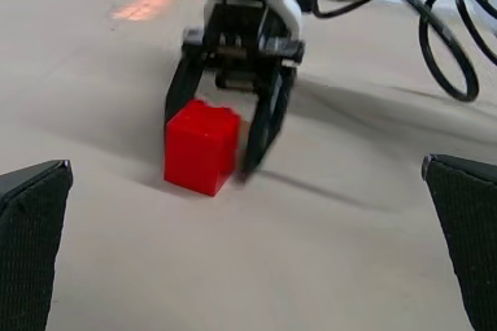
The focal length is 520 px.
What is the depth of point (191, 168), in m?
0.277
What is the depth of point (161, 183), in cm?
29.5
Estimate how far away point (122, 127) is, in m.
0.347
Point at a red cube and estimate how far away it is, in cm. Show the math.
Position in the image: (201, 135)
Opposite edges: (195, 191), (205, 104)
Span in the image = √((205 - 195)² + (191 - 104)²) = 88 px
True span ≈ 4.8 cm
Depth = focal length · true span / span in the image = 520 · 4.8 / 88 = 28.4 cm
